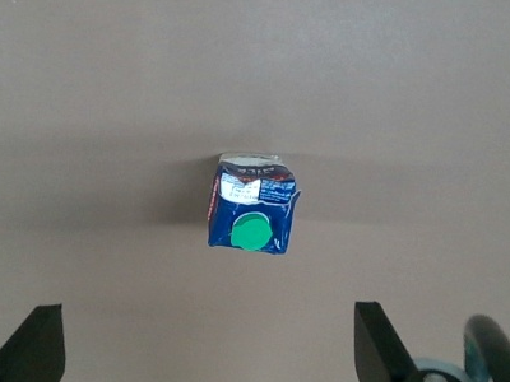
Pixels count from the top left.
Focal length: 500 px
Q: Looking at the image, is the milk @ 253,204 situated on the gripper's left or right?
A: Right
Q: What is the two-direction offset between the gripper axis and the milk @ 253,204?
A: Right by 2.3 centimetres, down by 2.9 centimetres
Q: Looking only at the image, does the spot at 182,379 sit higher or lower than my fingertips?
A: Lower
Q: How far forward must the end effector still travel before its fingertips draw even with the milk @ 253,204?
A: 24.6 centimetres
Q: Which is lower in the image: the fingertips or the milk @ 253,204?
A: The fingertips
